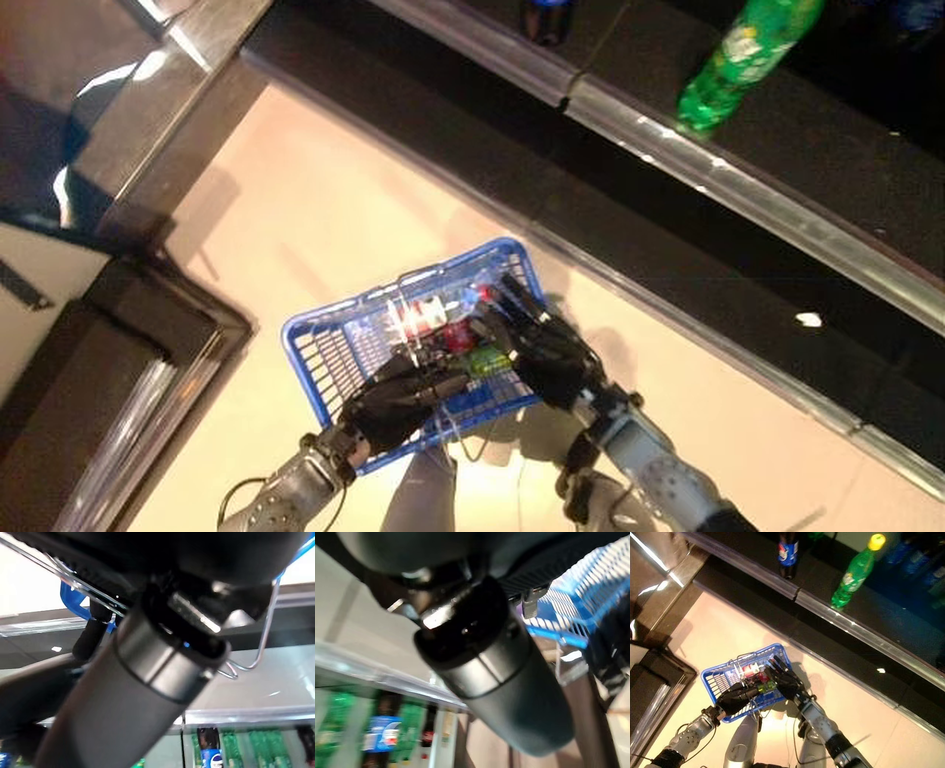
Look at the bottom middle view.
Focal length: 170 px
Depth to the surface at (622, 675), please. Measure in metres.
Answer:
0.375 metres
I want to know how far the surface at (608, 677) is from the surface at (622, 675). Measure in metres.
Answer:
0.024 metres
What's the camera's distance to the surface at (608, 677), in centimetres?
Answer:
39.1 centimetres
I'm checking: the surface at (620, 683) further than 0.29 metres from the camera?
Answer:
yes
